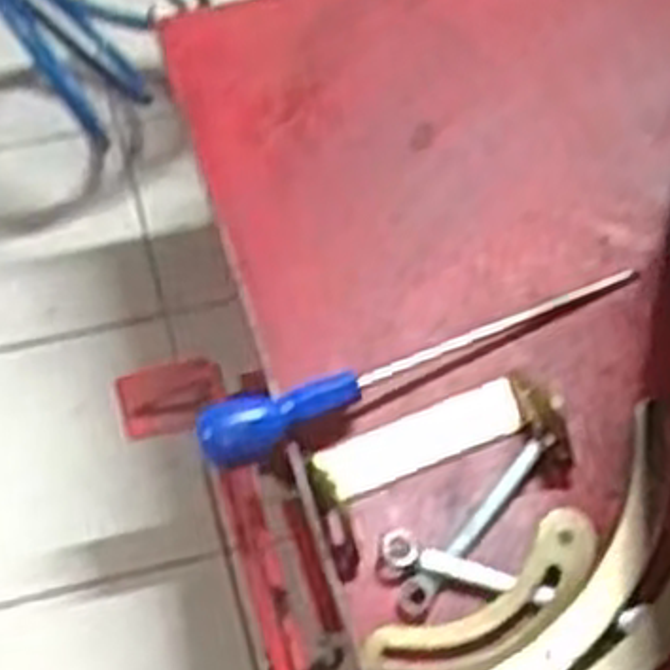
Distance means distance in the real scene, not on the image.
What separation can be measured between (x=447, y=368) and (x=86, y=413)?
12.18 inches

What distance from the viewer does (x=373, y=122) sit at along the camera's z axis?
2.831ft

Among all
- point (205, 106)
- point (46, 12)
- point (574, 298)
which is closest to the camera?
point (574, 298)

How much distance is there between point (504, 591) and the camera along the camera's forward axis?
702mm

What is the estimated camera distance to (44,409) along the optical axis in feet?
3.197

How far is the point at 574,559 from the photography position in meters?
0.704

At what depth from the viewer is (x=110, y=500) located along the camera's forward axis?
95.7 centimetres

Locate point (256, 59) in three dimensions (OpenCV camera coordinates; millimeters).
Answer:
(-51, -179, 882)

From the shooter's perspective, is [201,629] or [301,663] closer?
[301,663]

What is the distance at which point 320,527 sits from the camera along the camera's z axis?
722 mm

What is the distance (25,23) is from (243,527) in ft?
1.517

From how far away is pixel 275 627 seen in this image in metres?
0.726

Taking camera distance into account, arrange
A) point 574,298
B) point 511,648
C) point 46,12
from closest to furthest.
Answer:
point 511,648, point 574,298, point 46,12

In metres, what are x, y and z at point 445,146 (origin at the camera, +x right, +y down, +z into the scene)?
(0.069, -0.118, 0.856)

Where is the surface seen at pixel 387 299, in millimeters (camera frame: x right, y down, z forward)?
(30, -21, 804)

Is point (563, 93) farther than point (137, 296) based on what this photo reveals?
No

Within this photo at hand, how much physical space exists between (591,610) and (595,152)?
0.298 metres

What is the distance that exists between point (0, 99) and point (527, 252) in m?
0.505

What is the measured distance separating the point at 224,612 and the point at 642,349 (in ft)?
1.017

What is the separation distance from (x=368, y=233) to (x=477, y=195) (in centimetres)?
7.0

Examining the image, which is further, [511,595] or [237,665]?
[237,665]

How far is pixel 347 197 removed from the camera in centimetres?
83.3

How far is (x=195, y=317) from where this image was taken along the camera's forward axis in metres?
0.995
